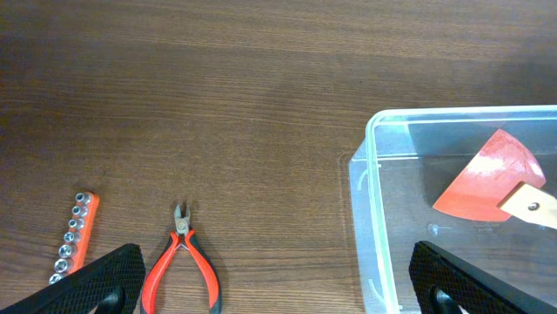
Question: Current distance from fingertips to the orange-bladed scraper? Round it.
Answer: approx. 28cm

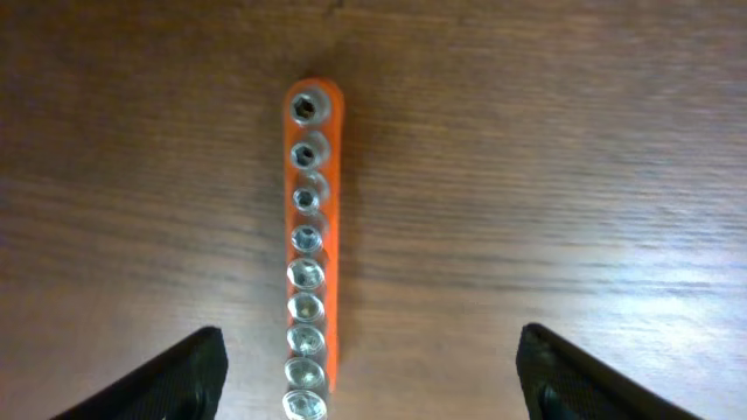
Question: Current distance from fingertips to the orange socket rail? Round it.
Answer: approx. 6cm

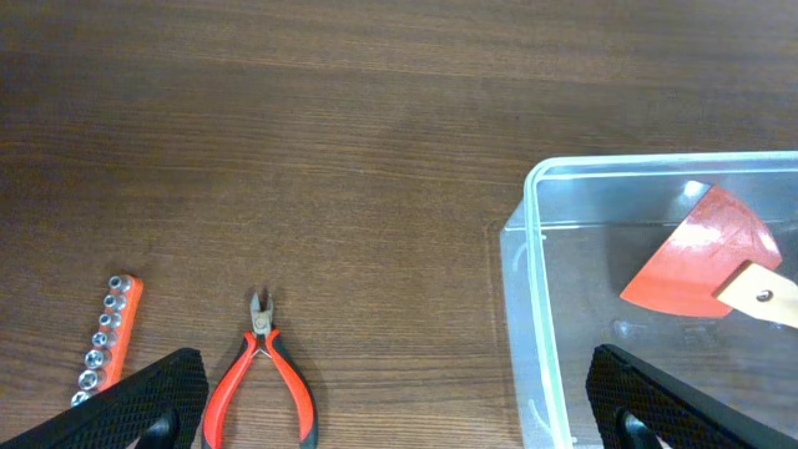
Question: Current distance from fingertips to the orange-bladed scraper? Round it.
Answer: approx. 28cm

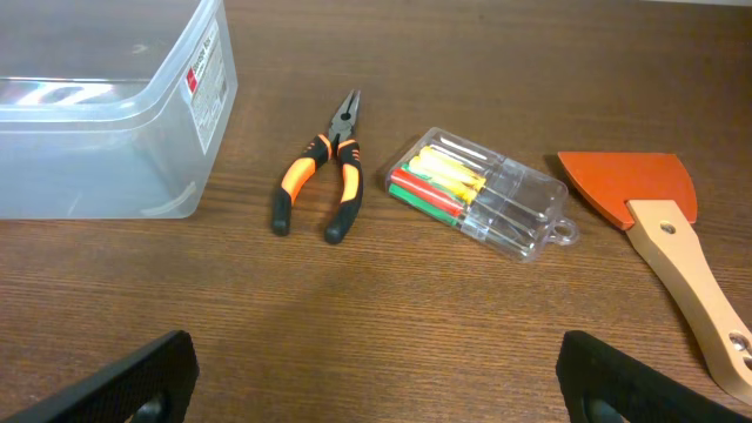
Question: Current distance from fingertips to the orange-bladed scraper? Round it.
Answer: approx. 28cm

